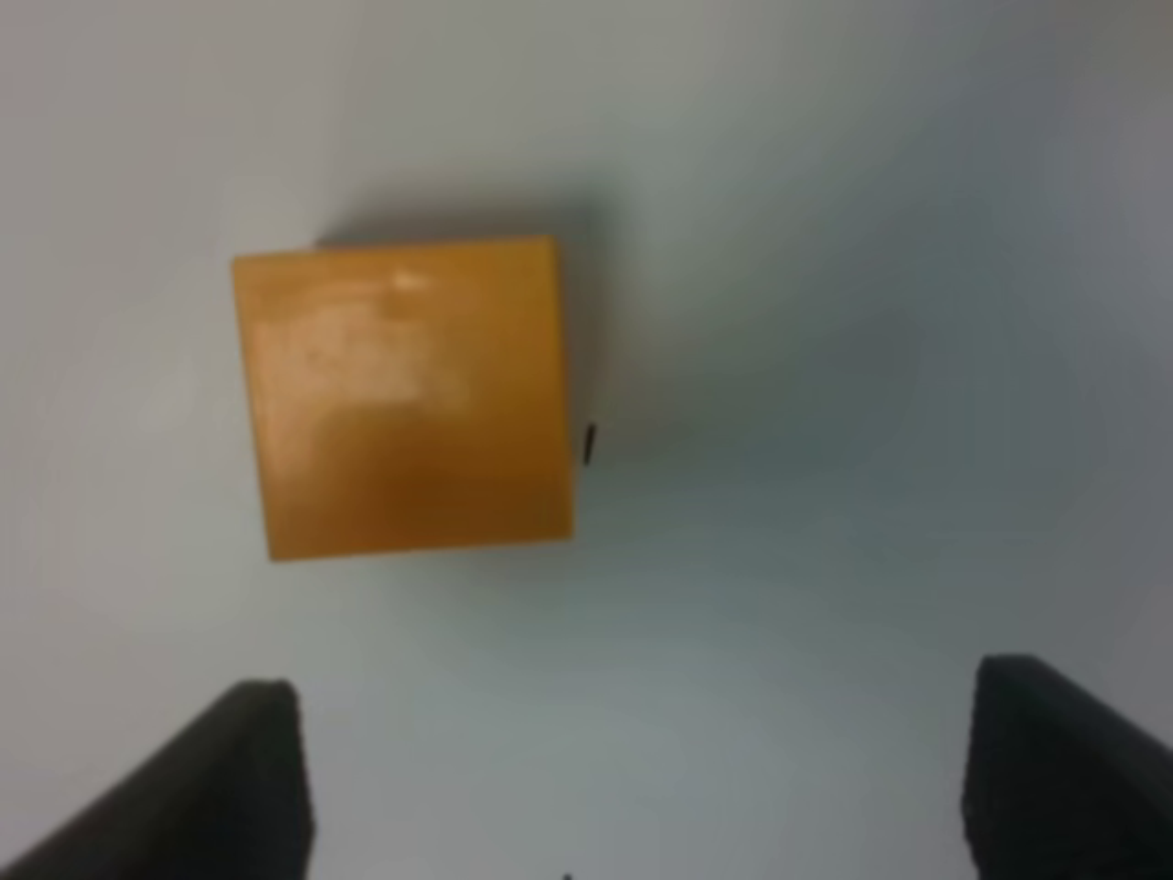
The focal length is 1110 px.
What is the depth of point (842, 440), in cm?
18.9
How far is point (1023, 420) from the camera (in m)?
0.188
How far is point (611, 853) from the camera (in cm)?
20.3
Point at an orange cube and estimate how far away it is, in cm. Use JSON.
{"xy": [407, 393], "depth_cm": 14.5}
